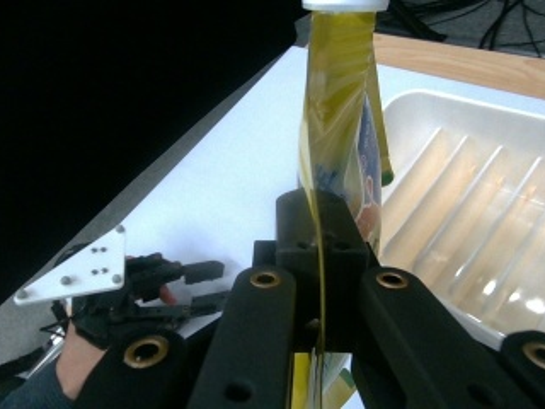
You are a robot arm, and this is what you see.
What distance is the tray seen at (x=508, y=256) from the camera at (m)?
About 0.300 meters
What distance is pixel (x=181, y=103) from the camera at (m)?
About 1.155 meters
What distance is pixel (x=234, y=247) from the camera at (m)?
About 0.424 meters
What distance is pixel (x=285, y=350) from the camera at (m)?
About 0.055 meters
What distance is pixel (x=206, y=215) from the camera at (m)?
About 0.469 meters
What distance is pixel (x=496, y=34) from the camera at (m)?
About 1.316 meters
